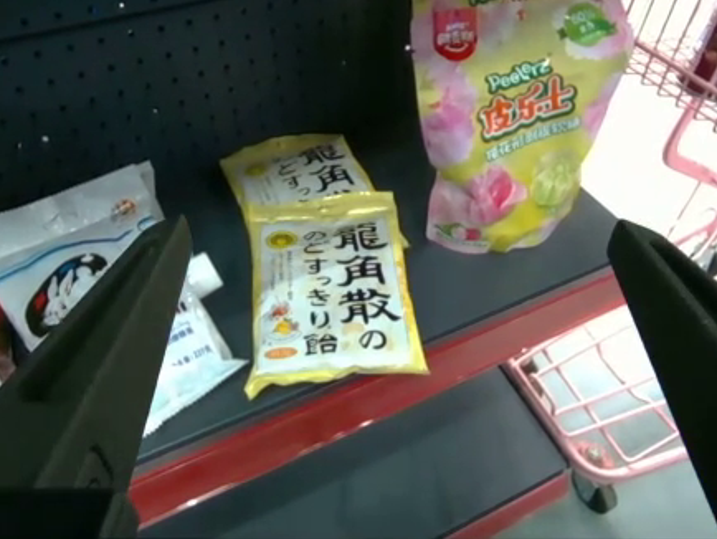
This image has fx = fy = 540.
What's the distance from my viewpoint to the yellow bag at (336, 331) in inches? 16.0 in.
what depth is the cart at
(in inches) 31.6 in.
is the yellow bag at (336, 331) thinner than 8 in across Yes.
